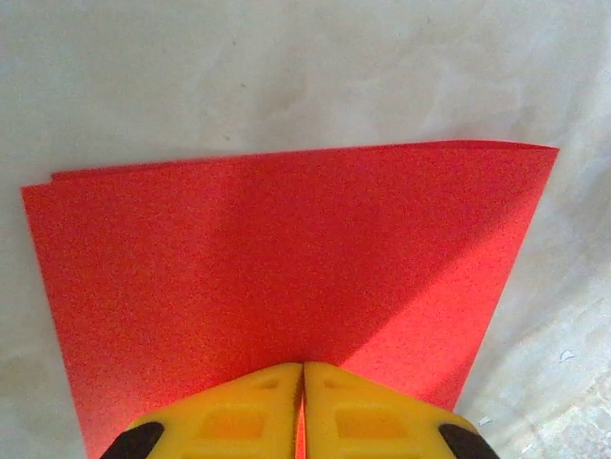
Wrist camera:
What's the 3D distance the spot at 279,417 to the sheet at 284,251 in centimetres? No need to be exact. roughly 3 cm
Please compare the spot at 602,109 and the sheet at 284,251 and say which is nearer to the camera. the sheet at 284,251
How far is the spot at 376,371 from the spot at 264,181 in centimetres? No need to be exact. roughly 7 cm
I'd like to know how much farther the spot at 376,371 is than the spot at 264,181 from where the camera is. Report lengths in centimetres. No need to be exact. roughly 4 cm
